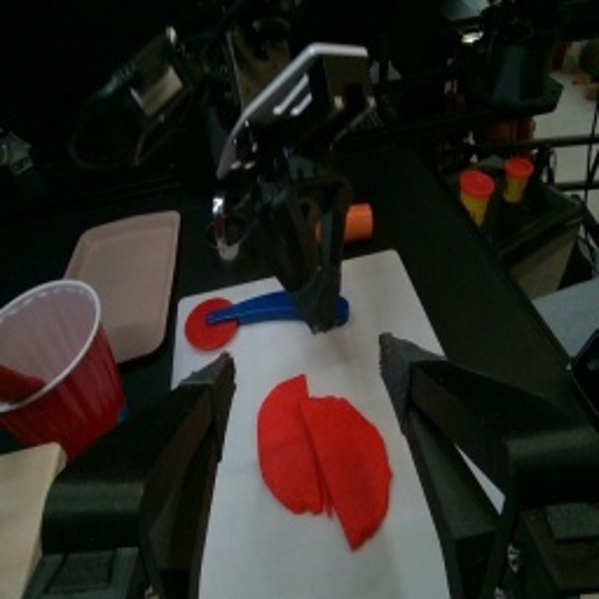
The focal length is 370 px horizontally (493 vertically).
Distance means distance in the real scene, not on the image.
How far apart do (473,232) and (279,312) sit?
10.79 inches

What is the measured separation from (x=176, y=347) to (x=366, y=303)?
0.214 metres

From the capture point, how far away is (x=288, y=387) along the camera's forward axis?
0.351 meters

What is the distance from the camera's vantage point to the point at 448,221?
49.9cm

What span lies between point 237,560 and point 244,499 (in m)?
0.036

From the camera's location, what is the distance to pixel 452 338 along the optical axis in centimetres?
38.8

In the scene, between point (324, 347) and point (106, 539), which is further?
point (324, 347)

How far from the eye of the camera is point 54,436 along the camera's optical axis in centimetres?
26.8

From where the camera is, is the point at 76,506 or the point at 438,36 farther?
the point at 438,36

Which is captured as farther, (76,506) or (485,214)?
(485,214)

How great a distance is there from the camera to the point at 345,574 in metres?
0.265

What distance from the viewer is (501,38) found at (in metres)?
0.644

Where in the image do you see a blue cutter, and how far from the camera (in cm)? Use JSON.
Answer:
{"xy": [246, 319], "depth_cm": 40.7}

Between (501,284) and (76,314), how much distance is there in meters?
0.443

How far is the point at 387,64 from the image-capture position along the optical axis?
31.41 inches

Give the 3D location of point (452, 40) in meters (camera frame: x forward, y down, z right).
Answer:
(0.838, -0.453, 0.350)

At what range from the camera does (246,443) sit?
33.0cm

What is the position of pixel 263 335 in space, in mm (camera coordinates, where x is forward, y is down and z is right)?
(400, 27, -41)
